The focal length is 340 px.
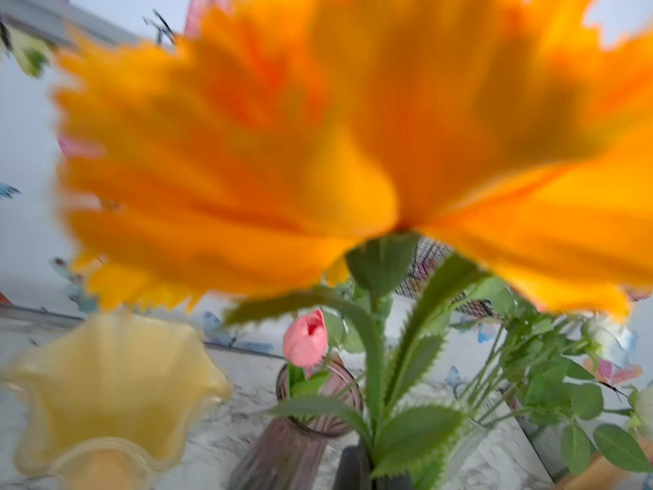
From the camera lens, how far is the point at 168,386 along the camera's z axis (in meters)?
0.339

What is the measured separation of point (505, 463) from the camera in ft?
2.134

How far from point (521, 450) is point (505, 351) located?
1.351ft

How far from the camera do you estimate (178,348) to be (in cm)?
33.9

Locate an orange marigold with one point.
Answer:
(403, 134)

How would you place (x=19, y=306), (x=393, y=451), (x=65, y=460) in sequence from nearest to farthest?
(x=393, y=451)
(x=65, y=460)
(x=19, y=306)

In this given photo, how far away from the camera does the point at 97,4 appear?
41.7cm

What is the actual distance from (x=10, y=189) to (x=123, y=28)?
0.800ft

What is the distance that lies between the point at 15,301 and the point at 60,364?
386 millimetres

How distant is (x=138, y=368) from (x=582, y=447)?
491 mm

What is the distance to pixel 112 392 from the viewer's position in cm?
32.6

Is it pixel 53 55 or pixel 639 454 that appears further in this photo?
pixel 53 55

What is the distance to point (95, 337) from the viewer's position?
30.5 cm

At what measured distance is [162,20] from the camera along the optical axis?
1.411ft

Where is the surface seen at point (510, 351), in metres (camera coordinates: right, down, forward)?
(0.268, 0.145, 0.456)

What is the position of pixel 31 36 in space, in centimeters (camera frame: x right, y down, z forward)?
(-30.9, -20.5, 42.2)

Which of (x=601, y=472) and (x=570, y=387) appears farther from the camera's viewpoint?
(x=601, y=472)

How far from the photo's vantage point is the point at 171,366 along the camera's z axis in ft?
1.115
